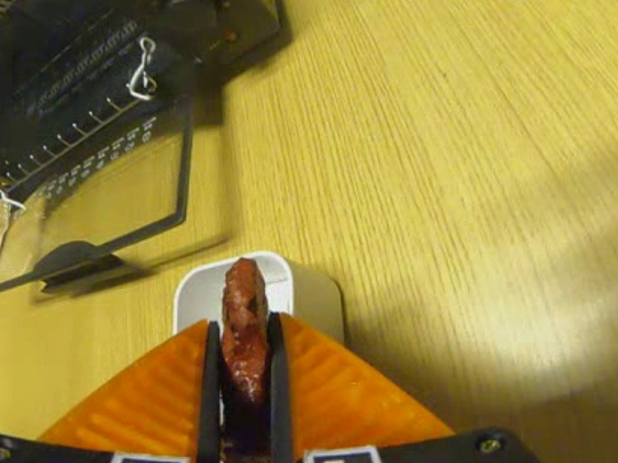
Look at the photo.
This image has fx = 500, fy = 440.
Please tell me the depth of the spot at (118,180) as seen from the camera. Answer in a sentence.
The spot at (118,180) sits about 33.6 cm away.

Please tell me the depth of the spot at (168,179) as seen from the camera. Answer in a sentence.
The spot at (168,179) sits about 29.9 cm away.

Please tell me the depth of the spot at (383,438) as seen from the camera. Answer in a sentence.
The spot at (383,438) sits about 9.4 cm away.

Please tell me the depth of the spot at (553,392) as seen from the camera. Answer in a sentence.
The spot at (553,392) sits about 15.9 cm away.

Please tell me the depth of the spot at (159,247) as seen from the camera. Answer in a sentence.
The spot at (159,247) sits about 31.8 cm away.

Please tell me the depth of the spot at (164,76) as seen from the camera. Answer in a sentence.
The spot at (164,76) sits about 30.3 cm away.

